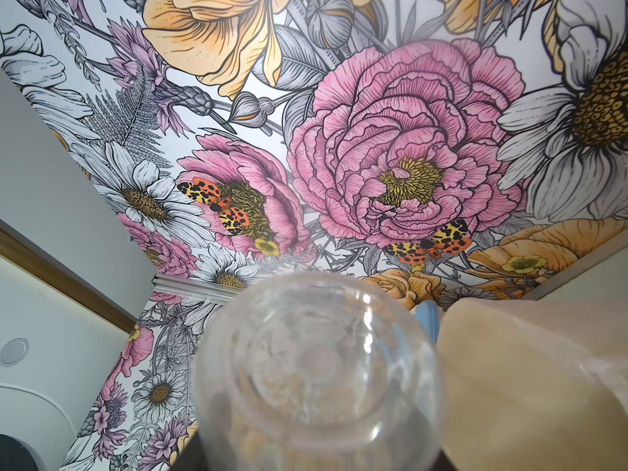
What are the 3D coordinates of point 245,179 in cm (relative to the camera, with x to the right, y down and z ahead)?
(-12.2, -9.1, 46.8)

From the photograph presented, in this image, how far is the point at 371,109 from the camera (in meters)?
0.34

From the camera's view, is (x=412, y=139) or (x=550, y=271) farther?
(x=550, y=271)

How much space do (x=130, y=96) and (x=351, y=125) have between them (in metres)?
0.33

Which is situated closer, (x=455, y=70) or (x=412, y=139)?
(x=455, y=70)

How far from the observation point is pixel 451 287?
0.60 meters

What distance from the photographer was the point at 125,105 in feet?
1.32

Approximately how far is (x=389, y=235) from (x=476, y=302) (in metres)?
0.28

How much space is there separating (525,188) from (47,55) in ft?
2.28

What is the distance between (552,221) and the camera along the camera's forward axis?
41.8 centimetres

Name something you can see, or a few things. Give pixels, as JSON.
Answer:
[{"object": "jar", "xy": [321, 358]}]

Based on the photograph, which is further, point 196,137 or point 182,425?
point 182,425

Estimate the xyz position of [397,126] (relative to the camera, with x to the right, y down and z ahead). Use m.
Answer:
(0.109, -0.132, 0.352)

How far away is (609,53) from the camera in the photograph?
0.27 m

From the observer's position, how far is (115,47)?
34.2cm

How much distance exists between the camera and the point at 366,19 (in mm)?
277

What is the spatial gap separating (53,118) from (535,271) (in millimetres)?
899

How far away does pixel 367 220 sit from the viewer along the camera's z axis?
491 mm
